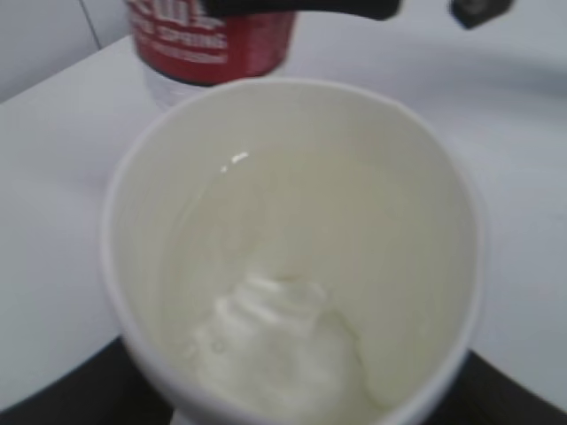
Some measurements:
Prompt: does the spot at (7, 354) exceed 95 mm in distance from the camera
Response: Yes.

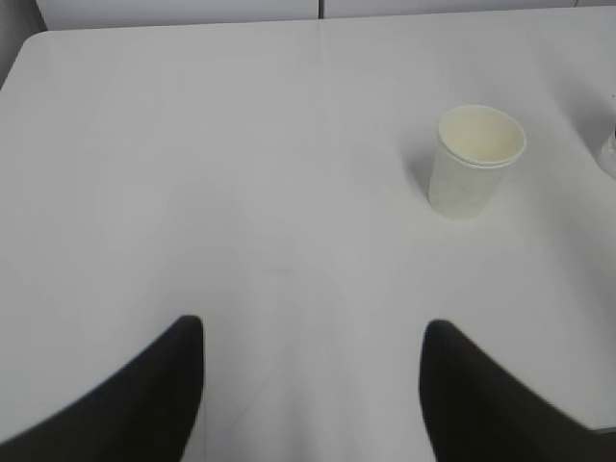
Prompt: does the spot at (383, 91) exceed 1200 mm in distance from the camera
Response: No.

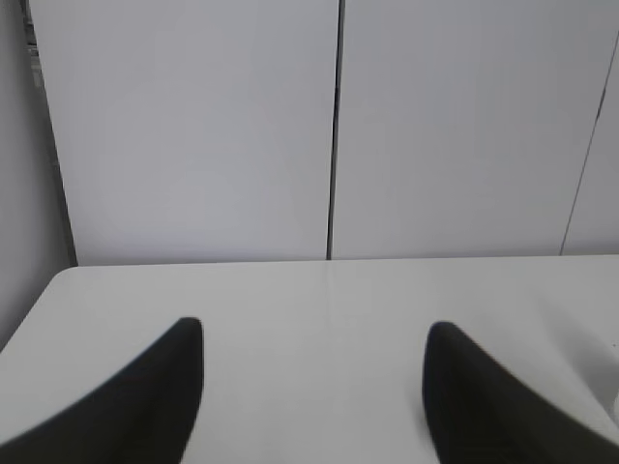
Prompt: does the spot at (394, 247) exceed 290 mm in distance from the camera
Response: Yes.

